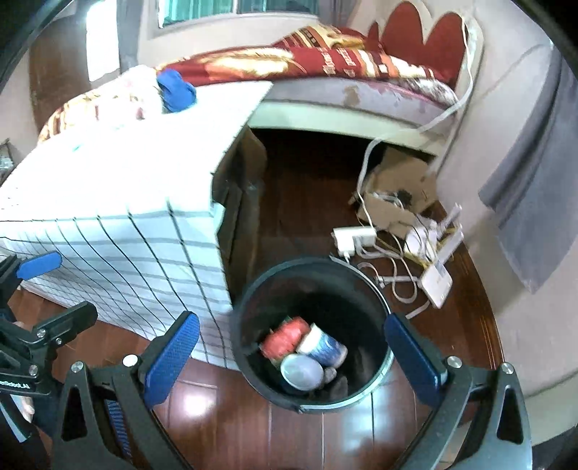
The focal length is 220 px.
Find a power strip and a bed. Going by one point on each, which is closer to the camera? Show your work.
Power strip: pixel (354, 236), depth ≈ 66.0 cm
Bed: pixel (343, 84), depth ≈ 52.8 cm
Depths: 52.8 < 66.0
Answer: bed
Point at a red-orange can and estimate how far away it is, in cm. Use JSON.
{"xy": [285, 338], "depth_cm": 40.6}
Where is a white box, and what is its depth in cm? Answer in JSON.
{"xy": [437, 283], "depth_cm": 58.4}
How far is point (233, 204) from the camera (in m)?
0.676
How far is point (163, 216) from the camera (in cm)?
17.2
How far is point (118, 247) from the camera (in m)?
0.199
